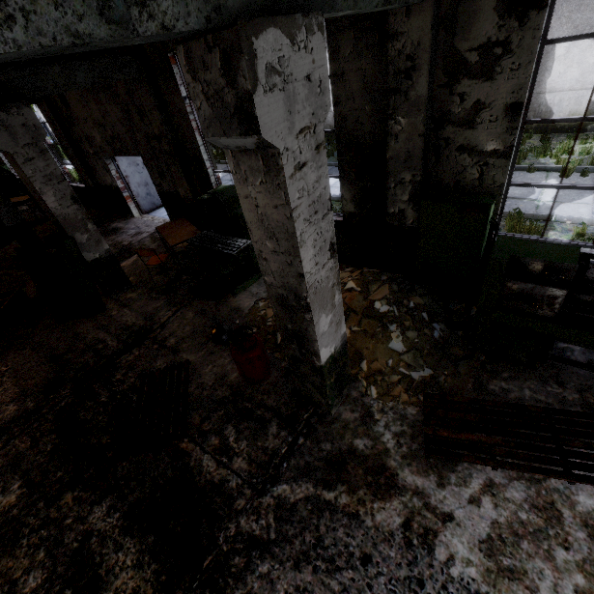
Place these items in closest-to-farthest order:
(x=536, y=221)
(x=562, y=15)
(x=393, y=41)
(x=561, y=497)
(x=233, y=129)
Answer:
(x=233, y=129), (x=561, y=497), (x=393, y=41), (x=536, y=221), (x=562, y=15)

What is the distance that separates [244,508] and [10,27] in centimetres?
402

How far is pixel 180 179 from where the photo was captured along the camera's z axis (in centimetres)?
812

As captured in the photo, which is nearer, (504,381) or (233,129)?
(233,129)

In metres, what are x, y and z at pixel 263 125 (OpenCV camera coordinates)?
(-0.21, -1.04, 1.87)

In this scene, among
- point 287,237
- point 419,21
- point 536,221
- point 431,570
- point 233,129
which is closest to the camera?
point 233,129

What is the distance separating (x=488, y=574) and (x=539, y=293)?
9.20ft

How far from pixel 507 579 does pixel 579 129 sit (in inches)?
545

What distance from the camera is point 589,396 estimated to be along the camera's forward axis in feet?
12.1

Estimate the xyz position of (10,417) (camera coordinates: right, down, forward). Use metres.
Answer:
(-4.67, 1.96, 5.01)

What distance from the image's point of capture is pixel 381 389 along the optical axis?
422 cm

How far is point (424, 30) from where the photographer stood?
3594 millimetres

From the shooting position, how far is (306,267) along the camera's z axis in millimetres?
2654

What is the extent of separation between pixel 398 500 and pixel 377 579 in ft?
2.28

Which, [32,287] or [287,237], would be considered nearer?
[287,237]

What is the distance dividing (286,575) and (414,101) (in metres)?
5.55

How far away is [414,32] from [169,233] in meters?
6.36

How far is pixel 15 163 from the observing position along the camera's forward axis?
18.1ft

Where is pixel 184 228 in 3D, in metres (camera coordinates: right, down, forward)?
(-2.85, -1.74, 7.84)

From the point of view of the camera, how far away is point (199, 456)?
12.9 feet

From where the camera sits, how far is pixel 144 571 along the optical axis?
3107mm

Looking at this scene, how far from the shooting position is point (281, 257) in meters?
2.70

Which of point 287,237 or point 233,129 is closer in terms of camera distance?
point 233,129
